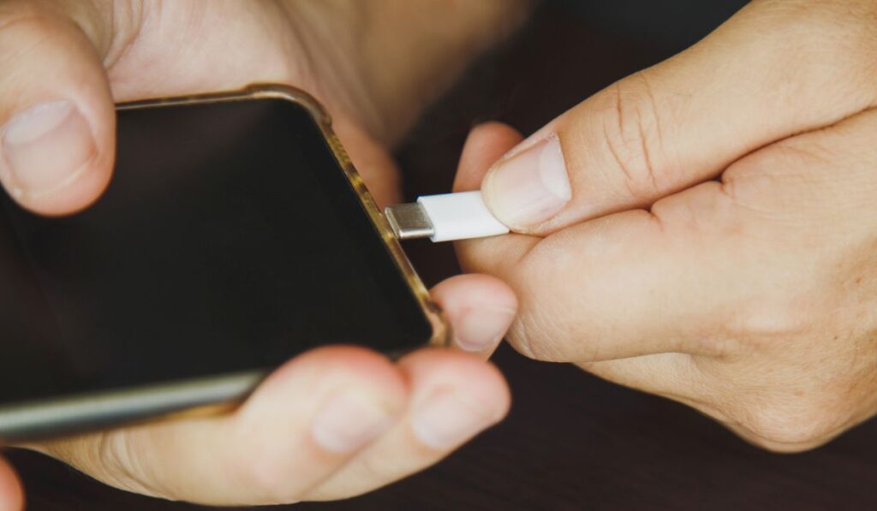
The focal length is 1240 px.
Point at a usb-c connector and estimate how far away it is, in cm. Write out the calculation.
Location: (444, 217)
Edge pixels: (387, 218), (507, 227)
Size in the image = √((507 - 387)² + (227 - 218)²) = 120 px
True size ≈ 2.5 cm
Distance = focal length · true size / size in the image = 1240 · 2.5 / 120 = 25.8 cm
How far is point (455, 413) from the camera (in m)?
0.213
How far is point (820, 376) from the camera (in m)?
0.261
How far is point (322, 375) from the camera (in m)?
0.207
